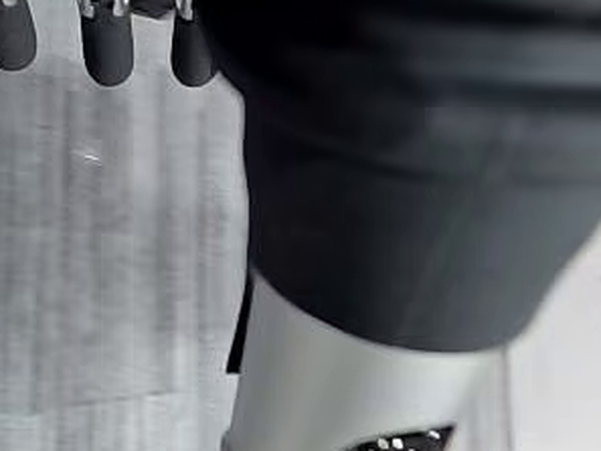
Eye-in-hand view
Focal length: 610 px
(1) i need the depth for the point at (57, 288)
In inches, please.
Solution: It's roughly 23.7 inches from the lens.
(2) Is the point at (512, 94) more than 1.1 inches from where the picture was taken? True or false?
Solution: true
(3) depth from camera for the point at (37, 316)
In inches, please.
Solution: It's about 23.1 inches away.
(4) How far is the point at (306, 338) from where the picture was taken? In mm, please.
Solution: Roughly 77 millimeters from the viewpoint.
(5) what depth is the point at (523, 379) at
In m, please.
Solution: I'd say 1.230 meters.
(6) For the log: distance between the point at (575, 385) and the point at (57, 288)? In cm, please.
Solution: 93.3 centimeters or so.
